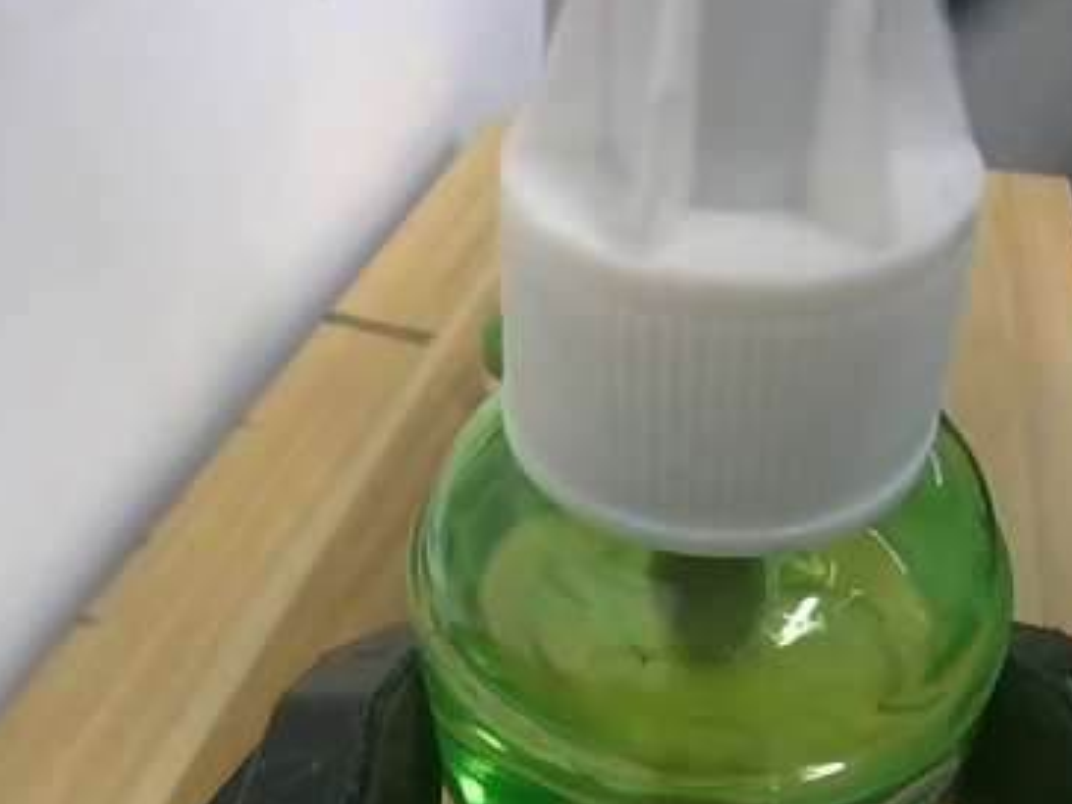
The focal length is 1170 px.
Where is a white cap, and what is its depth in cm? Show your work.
Position in the image: (743, 166)
Edges: (505, 200), (976, 200)
Span in the image = 976 - 505 = 471 px
Real span ≈ 2.4 cm
Distance from the camera = focal length × real span / span in the image = 1170 × 2.4 / 471 = 6.0 cm
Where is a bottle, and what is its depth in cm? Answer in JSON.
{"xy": [717, 593], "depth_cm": 6.9}
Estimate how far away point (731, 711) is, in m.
0.072
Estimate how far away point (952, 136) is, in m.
0.059
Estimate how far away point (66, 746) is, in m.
0.279
